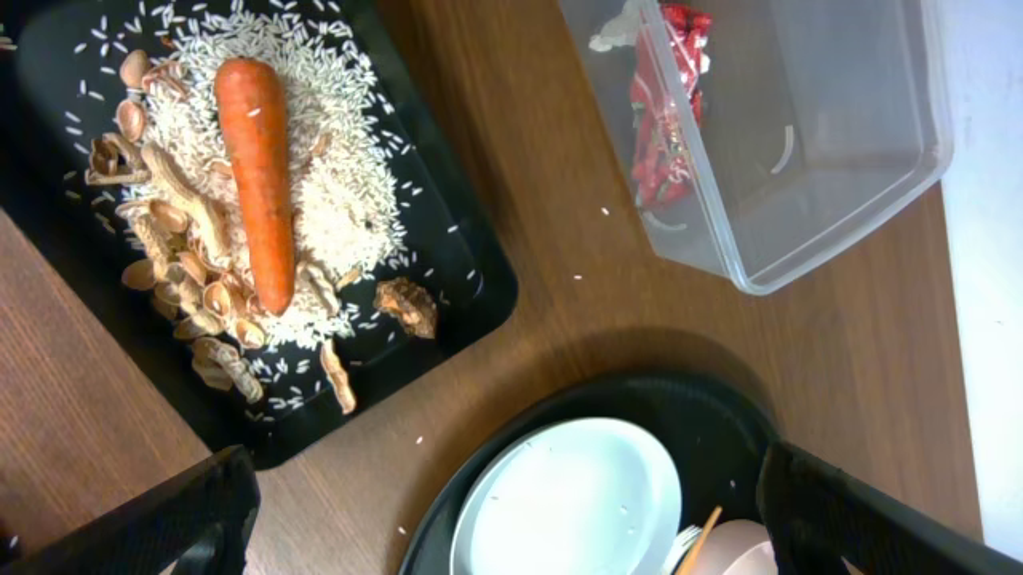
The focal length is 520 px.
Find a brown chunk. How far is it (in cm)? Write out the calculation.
Position in the image: (403, 302)
Endpoints: (381, 283), (435, 326)
Span in the image = √((435 - 381)² + (326 - 283)²) = 69 px
Physical span ≈ 4.1 cm
Distance = focal length · physical span / span in the image = 520 · 4.1 / 69 = 30.9 cm
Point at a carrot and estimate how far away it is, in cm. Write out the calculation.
Position in the image: (246, 85)
Endpoints: (244, 60), (284, 311)
Span in the image = √((284 - 244)² + (311 - 60)²) = 254 px
Physical span ≈ 12.8 cm
Distance = focal length · physical span / span in the image = 520 · 12.8 / 254 = 26.2 cm
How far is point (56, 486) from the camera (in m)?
0.28
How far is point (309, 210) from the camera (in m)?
0.29
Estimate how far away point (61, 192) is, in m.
0.25
